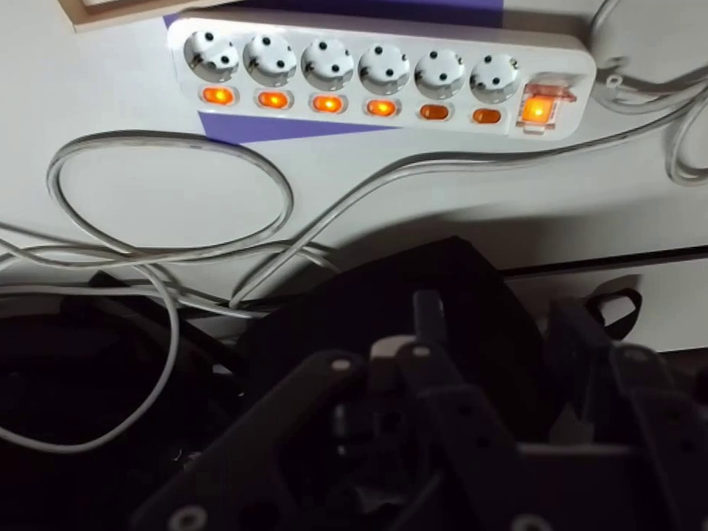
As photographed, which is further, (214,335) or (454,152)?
(214,335)

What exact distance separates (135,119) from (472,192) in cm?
30.6

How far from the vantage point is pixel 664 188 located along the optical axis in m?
0.50

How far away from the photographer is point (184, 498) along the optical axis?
3.28 inches

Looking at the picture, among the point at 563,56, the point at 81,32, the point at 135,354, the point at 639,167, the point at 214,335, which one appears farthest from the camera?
the point at 214,335

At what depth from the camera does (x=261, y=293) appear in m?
0.61

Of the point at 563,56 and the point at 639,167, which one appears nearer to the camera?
the point at 563,56

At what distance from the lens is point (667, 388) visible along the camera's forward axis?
0.345ft

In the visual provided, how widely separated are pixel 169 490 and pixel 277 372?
42.0 centimetres

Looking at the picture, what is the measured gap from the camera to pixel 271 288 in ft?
2.00

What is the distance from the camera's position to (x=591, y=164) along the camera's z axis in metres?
0.48

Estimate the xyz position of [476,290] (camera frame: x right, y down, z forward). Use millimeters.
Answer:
(113, 24, 491)

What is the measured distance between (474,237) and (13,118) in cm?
42.8

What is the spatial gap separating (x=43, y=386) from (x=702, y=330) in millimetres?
755

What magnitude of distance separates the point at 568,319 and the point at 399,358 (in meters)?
0.06

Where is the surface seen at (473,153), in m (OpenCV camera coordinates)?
(0.108, -0.102, 0.485)

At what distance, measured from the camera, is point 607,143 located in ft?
1.52

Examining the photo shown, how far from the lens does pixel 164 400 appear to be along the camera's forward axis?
620mm

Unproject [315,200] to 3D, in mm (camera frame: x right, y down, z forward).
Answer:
(-37, -63, 530)

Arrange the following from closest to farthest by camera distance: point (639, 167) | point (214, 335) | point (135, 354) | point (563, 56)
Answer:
point (563, 56)
point (639, 167)
point (135, 354)
point (214, 335)

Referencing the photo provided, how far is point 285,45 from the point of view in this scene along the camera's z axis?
411 millimetres

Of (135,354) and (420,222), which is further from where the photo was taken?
(135,354)

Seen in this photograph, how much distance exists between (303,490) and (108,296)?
0.58 meters
